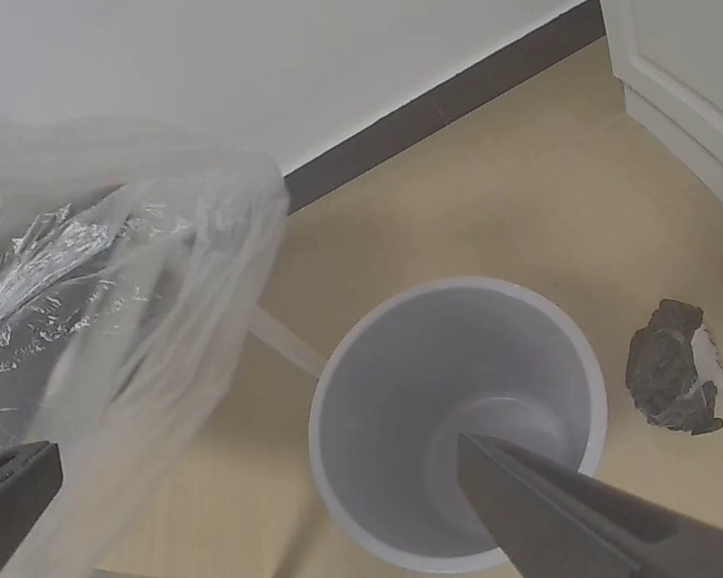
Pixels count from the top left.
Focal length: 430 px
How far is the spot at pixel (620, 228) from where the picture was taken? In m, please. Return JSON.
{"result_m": 0.58}
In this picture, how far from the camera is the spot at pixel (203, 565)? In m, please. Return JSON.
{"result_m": 0.58}
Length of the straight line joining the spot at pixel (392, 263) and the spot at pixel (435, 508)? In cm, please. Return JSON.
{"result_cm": 39}
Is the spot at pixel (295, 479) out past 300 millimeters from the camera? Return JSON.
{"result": true}
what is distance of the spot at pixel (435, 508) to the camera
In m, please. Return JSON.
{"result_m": 0.50}
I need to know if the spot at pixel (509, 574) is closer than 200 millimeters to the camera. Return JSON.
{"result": false}
